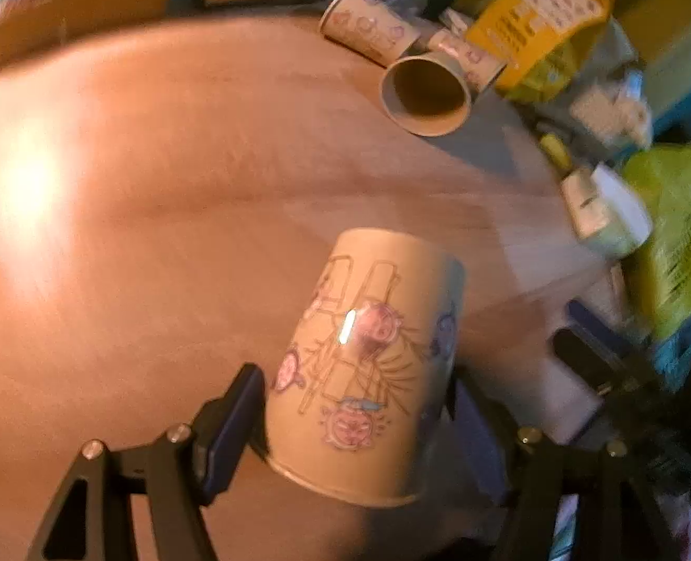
Which one is less deep in the scene, the spot at pixel (201, 145) or the spot at pixel (493, 40)? the spot at pixel (201, 145)
Report the depth value at the wooden table at (118, 239). approximately 14.1 cm
Give a pixel on a tan paper cup, and its distance along the optical axis in cm. (370, 365), 9.4 cm
What's the distance from my viewpoint to the spot at pixel (217, 241)? approximately 16.4 cm
